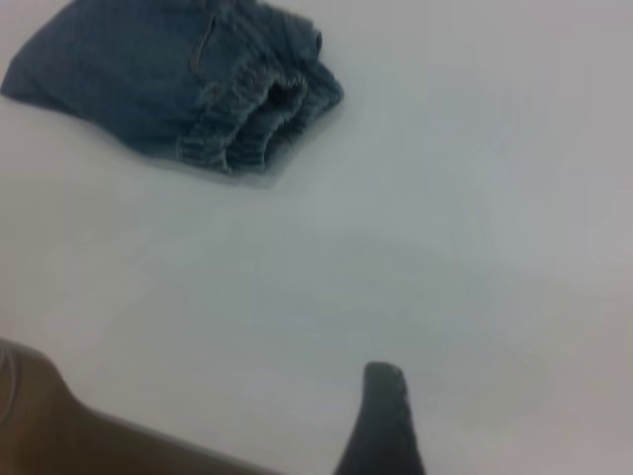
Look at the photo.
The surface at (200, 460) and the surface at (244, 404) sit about 4.5 centimeters from each other.
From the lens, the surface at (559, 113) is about 56.1 centimeters away.
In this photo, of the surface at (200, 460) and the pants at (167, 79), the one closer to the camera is the surface at (200, 460).
